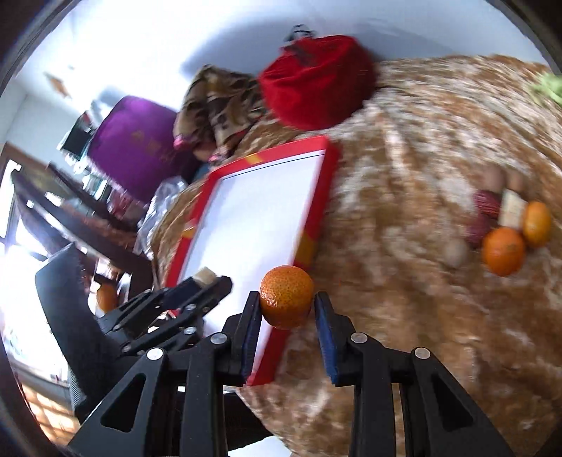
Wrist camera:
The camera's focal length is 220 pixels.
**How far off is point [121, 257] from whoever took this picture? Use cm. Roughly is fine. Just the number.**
47

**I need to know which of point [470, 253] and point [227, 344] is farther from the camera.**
point [470, 253]

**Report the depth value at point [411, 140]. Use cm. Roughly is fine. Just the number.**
18

